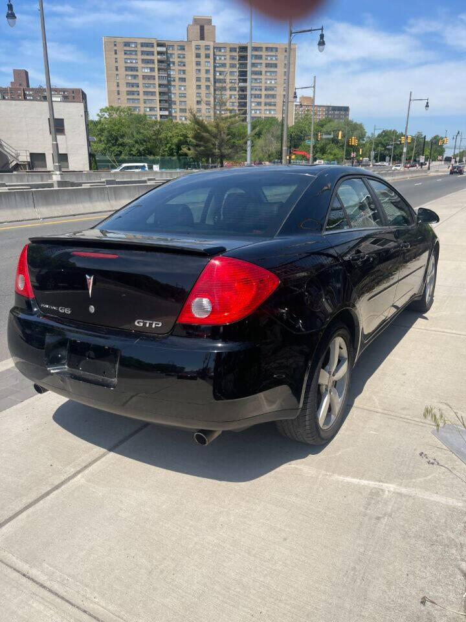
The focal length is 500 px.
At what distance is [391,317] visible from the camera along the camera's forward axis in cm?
422

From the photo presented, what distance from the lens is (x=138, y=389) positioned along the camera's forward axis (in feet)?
7.79

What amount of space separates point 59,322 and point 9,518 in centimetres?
98

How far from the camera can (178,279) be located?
2.29 meters

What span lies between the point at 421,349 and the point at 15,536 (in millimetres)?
3662

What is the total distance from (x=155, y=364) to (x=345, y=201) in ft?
6.17

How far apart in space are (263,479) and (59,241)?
1688 millimetres

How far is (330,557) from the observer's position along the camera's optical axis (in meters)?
2.16

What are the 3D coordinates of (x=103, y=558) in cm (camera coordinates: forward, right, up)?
(218, -56, -107)

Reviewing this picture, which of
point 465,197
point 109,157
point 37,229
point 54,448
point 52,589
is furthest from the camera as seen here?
point 109,157

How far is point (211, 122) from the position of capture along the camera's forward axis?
57031 millimetres

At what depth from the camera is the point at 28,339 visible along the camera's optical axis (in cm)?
277

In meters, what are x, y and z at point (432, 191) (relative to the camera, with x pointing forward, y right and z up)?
(31.14, 12.28, 7.37)

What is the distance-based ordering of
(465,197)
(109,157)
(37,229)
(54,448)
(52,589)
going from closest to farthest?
1. (52,589)
2. (54,448)
3. (37,229)
4. (465,197)
5. (109,157)

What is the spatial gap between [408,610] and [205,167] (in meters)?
62.9

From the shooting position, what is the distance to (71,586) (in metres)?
2.03

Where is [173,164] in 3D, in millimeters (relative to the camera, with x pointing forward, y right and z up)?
(61719, -7321, 17927)

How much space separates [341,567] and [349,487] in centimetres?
56

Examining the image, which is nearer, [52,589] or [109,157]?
[52,589]

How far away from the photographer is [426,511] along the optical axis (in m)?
2.45

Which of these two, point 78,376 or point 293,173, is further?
point 293,173

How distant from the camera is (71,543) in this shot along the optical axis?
2.26 metres

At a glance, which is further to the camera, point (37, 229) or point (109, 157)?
point (109, 157)
